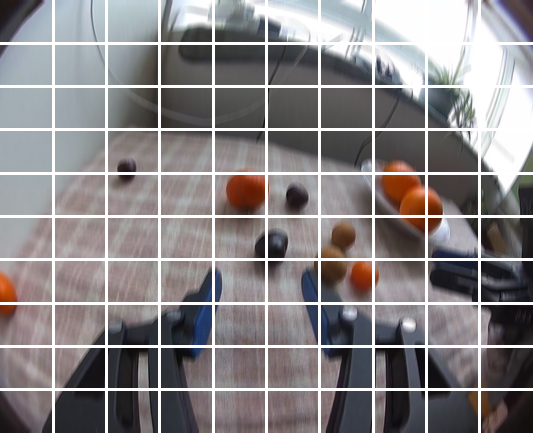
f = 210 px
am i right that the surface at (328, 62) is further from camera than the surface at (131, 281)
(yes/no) Yes
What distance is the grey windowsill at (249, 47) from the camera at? Approx. 30.3 cm
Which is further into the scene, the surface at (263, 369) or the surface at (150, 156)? The surface at (150, 156)
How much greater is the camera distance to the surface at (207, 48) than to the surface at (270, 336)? Approx. 17.8 cm
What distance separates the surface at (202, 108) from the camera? Approx. 38.5 cm
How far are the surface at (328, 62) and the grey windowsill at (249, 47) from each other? Approx. 16.1 cm
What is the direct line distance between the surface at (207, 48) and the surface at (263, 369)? Approx. 48.6 cm
